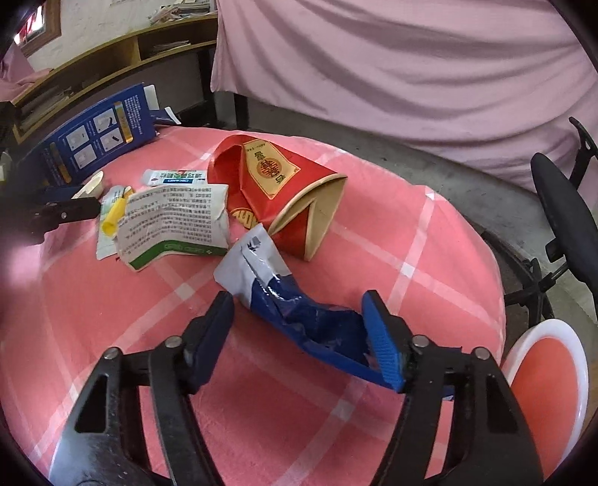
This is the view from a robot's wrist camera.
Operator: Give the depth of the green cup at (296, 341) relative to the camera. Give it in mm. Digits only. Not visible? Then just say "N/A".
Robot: N/A
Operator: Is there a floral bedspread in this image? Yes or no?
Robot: no
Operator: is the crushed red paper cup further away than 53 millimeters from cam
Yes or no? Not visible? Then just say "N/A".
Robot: yes
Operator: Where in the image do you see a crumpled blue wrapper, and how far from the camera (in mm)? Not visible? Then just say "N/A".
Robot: (310, 321), 97 millimeters
